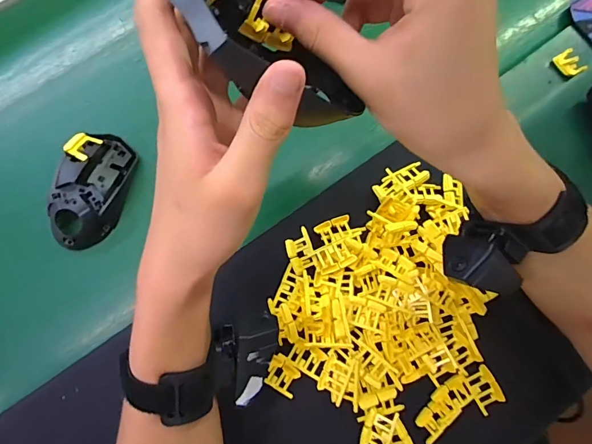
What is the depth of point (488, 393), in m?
0.371
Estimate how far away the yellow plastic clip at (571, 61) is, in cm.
44.3
